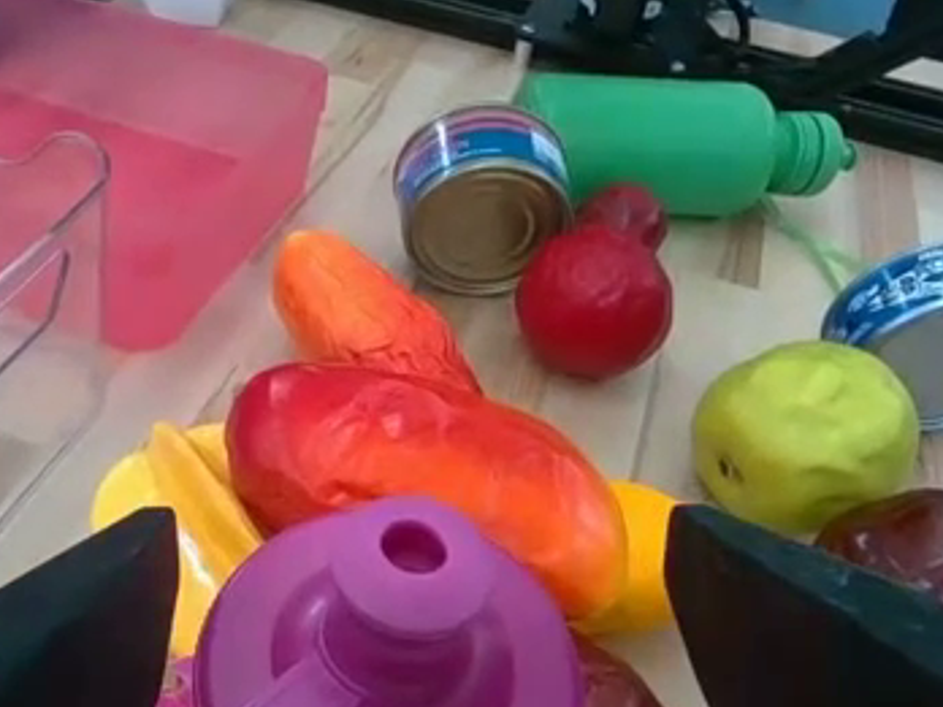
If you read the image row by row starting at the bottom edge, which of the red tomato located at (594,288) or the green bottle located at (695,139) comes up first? The red tomato
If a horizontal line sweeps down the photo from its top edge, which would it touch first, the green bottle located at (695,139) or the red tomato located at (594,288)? The green bottle
